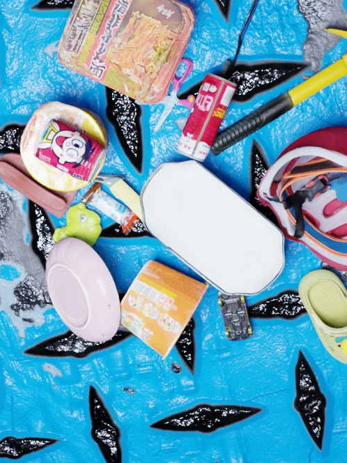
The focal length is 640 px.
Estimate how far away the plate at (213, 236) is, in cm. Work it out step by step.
Edge pixels: (150, 175), (274, 280)
Physical span ≈ 27.0 cm
Apparent span = √((274 − 150)² + (280 − 175)²) = 162 px
Depth = focal length × physical span / apparent span = 640 × 27.0 / 162 = 106.7 cm
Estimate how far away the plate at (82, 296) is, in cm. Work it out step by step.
Edge pixels: (59, 240), (109, 339)
Physical span ≈ 19.1 cm
Apparent span = √((109 − 59)² + (339 − 240)²) = 111 px
Depth = focal length × physical span / apparent span = 640 × 19.1 / 111 = 110.1 cm
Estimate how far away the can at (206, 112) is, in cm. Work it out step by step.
Edge pixels: (222, 77), (189, 157)
Physical span ≈ 13.7 cm
Apparent span = √((222 − 189)² + (157 − 77)²) = 87 px
Depth = focal length × physical span / apparent span = 640 × 13.7 / 87 = 100.8 cm
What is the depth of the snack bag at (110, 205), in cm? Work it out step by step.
Edge pixels: (88, 190), (133, 226)
Physical span ≈ 10.1 cm
Apparent span = √((133 − 88)² + (226 − 190)²) = 58 px
Depth = focal length × physical span / apparent span = 640 × 10.1 / 58 = 111.4 cm
